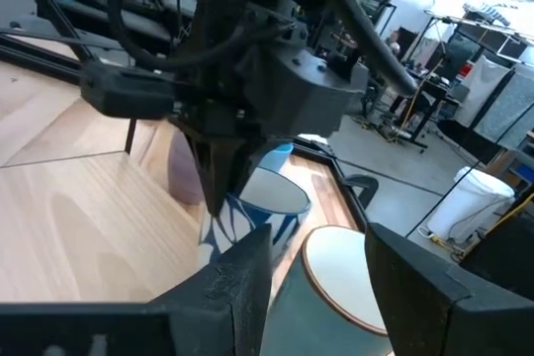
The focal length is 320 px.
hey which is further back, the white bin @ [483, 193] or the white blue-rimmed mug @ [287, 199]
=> white bin
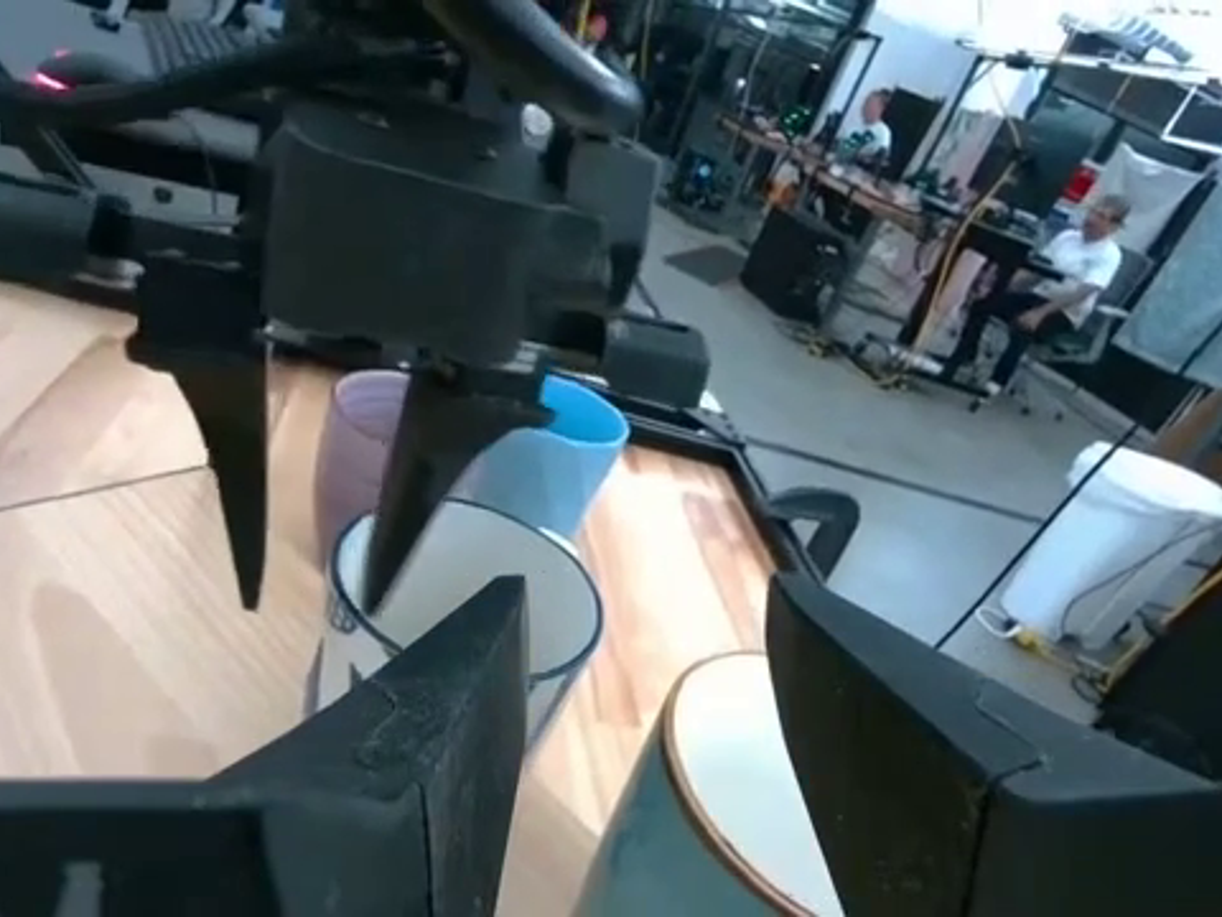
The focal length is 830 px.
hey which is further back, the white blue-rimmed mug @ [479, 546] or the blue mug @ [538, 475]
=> blue mug
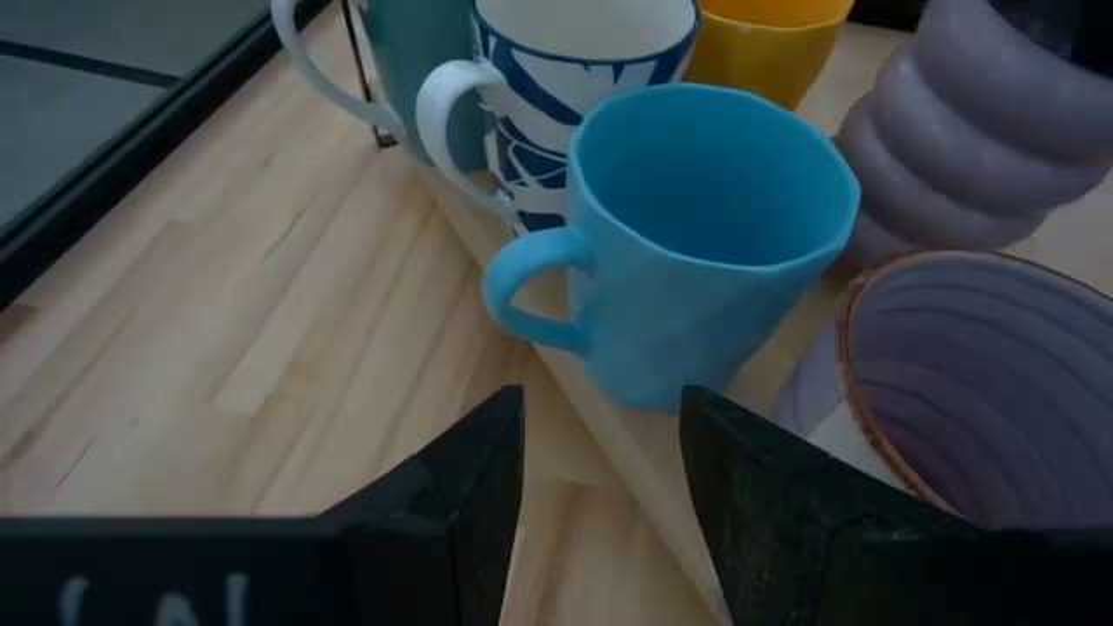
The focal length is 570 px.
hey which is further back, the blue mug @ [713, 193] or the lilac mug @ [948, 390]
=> blue mug
